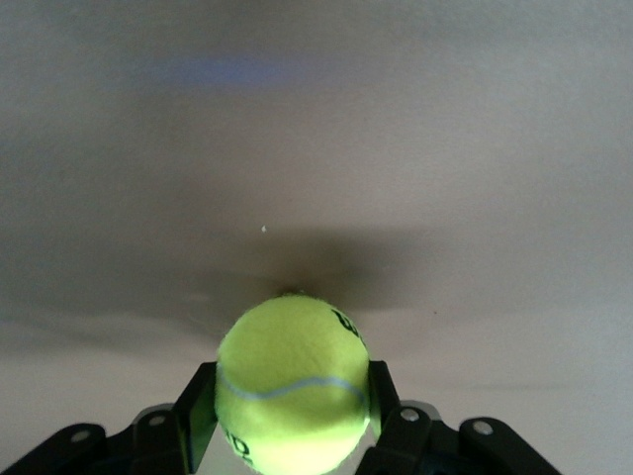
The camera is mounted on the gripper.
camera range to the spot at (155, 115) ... 11.6 centimetres.
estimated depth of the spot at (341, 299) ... 17.0 centimetres.
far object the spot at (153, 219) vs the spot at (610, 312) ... The spot at (610, 312).
